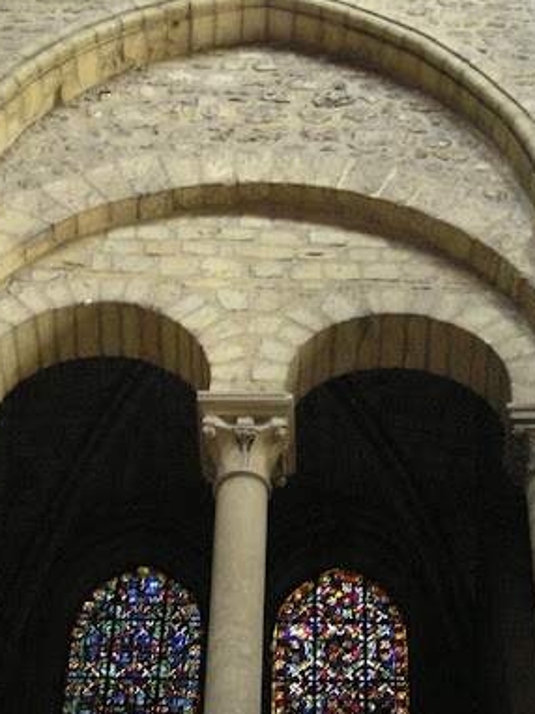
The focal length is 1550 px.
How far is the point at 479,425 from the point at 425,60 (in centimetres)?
345

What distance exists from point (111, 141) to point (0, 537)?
159 inches

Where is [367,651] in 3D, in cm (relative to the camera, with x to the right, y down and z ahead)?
(73, 214, 1141)

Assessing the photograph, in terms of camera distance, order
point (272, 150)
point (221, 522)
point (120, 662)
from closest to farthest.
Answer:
point (221, 522)
point (272, 150)
point (120, 662)

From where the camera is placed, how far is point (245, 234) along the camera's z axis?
9.30m

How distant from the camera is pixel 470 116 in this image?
32.4 feet

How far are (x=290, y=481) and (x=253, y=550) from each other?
5.13 m

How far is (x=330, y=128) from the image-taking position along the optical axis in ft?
32.2

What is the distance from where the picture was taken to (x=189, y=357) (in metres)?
8.80

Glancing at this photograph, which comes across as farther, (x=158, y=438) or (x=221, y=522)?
(x=158, y=438)

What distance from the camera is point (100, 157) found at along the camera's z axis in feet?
31.4

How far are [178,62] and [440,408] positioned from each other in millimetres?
3783

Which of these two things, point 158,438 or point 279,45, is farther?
point 158,438

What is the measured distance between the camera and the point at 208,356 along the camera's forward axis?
335 inches

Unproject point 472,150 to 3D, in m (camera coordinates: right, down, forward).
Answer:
(1.29, -1.30, 9.70)

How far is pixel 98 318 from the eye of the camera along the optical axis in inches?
353

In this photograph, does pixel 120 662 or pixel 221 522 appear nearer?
pixel 221 522

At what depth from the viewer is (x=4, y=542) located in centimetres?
1237

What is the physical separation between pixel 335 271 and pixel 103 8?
8.62 feet

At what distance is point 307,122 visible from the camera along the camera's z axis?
32.3 feet

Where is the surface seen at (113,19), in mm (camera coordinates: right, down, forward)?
(-1013, -2216, 10074)

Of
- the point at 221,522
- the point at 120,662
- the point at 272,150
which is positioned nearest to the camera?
the point at 221,522

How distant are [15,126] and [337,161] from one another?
2.04m
